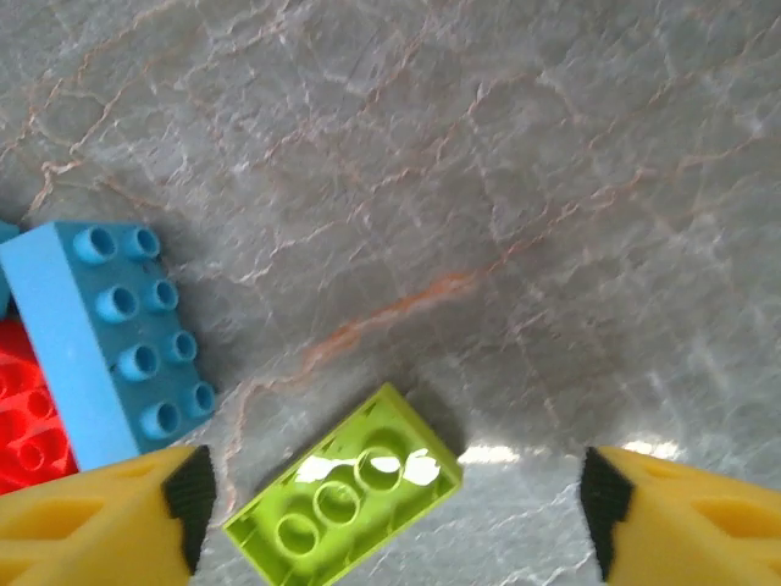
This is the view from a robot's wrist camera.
How far to the left or right of where the gripper is pointing is the light-blue lego near <95, 298>?
[a] right by 3 inches [b] left by 3 inches
-> [b] left by 3 inches
Does the direction the gripper faces take it within 0.86 inches of the green brick?
[a] Yes [b] No
-> [b] No
How far in front of the tool tip does the green brick sit along the approach axis, ignoring sideways offset (inches)?
-> 1 inch
